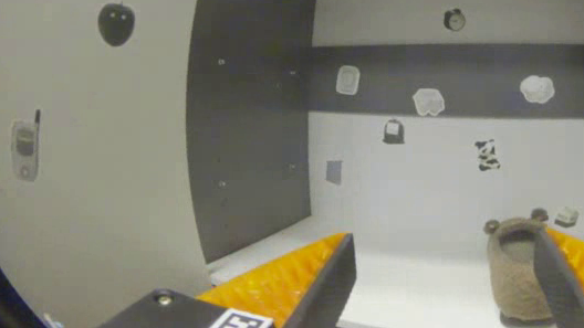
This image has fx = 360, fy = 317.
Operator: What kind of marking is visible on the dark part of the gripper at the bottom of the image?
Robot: It bears a black-and-white square marker pattern.
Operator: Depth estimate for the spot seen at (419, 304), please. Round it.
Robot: 34 cm.
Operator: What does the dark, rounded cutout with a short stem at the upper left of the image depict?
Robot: It appears to depict an apple.
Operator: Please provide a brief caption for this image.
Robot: A gripper with orange fingers reaches toward a brown, fuzzy object in front of pale walls decorated with small pictures.
